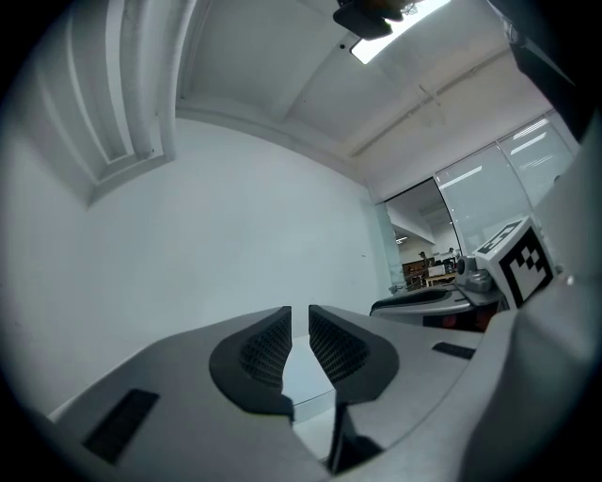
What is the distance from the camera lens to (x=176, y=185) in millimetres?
692

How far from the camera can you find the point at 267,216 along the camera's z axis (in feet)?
3.254

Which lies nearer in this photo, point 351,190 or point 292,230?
point 292,230

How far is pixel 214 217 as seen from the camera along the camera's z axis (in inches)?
31.10

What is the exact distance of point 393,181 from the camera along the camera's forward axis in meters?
1.974

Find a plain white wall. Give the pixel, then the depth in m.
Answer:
(235, 216), 0.864 m

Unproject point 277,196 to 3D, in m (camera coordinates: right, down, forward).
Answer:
(-0.176, -0.339, 1.092)

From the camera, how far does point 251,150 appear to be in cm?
108.3

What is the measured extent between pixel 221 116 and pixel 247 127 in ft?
1.119

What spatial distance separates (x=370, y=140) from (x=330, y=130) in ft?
2.487

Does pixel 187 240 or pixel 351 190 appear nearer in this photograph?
pixel 187 240

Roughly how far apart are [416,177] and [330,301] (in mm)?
2112

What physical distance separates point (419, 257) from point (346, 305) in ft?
20.264

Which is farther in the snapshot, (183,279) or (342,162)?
(342,162)

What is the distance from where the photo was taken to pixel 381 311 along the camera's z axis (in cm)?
15.0

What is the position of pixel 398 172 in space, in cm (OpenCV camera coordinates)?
(157.0, -106.1, 188.8)

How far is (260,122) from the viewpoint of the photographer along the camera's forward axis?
4.776ft

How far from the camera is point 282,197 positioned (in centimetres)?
111.5
